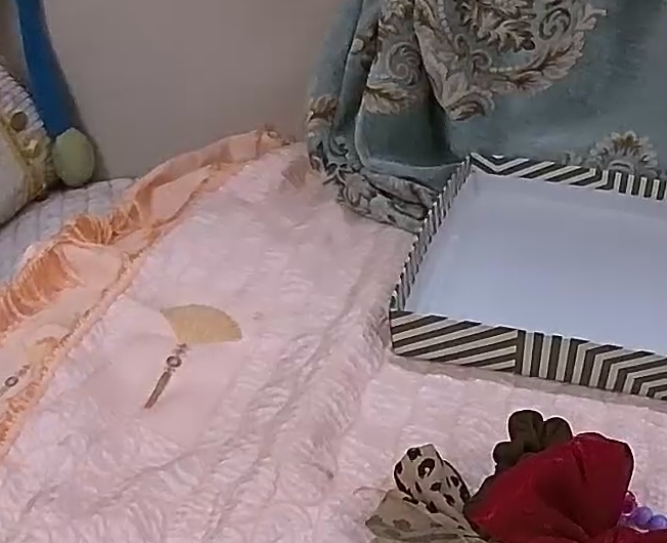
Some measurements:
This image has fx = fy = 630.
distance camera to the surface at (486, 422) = 13 inches
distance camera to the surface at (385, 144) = 22 inches
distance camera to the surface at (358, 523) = 11 inches
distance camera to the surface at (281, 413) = 14 inches
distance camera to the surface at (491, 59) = 21 inches
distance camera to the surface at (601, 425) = 12 inches
